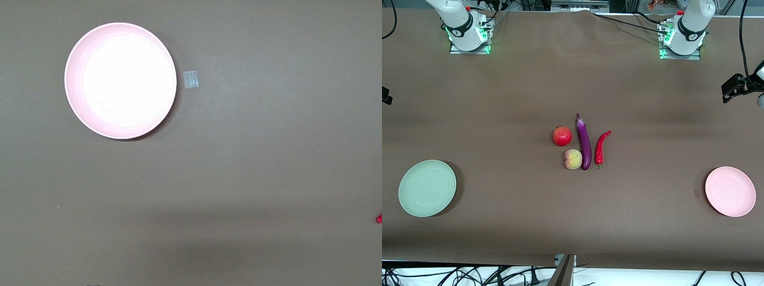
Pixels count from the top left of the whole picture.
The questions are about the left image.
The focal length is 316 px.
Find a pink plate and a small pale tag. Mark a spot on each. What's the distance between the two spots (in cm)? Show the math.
Pink plate: at (122, 81), depth: about 56.1 cm
Small pale tag: at (191, 79), depth: about 56.3 cm
Gap in the image plane: about 12.3 cm
Depth gap = 56.3 - 56.1 = 0.2 cm
Total distance = sqrt(gap in the image plane^2 + depth gap^2) = sqrt(12.3^2 + 0.2^2) = 12.3 cm
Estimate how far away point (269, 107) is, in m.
0.563
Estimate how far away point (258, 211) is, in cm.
58.5
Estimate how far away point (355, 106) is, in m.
0.557
